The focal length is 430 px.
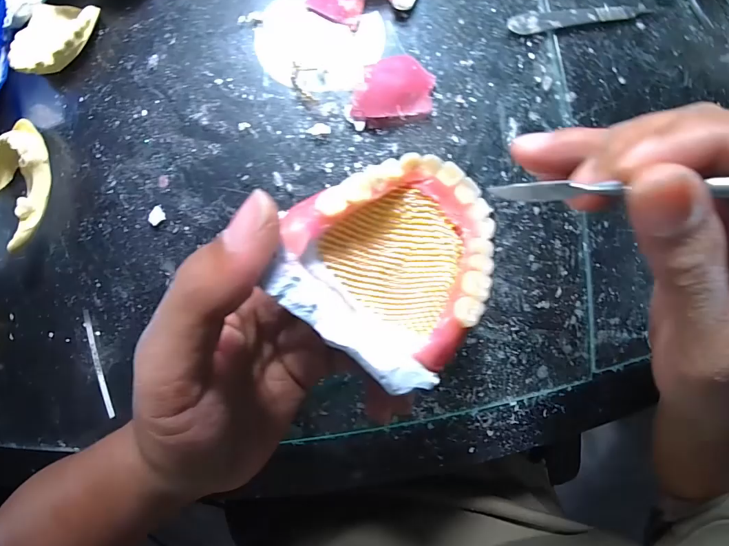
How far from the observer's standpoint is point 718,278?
0.074m

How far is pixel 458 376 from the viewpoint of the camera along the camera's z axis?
0.206 meters

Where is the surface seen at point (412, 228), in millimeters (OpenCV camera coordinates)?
(16, -15, 138)

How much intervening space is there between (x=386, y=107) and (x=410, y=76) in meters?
0.020

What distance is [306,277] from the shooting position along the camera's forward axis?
0.113 m

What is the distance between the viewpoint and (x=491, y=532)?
0.258 m

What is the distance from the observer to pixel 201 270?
9.8cm

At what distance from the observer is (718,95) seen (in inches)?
8.16

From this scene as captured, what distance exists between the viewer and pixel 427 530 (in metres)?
0.254

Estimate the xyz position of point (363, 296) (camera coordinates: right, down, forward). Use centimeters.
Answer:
(0.0, 0.7, 12.5)

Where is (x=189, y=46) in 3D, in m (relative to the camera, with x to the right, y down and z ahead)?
(-0.097, -0.117, 0.186)

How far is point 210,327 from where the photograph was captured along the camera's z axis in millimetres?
102

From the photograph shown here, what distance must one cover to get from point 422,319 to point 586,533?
258 mm

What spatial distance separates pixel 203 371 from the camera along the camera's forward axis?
0.109m
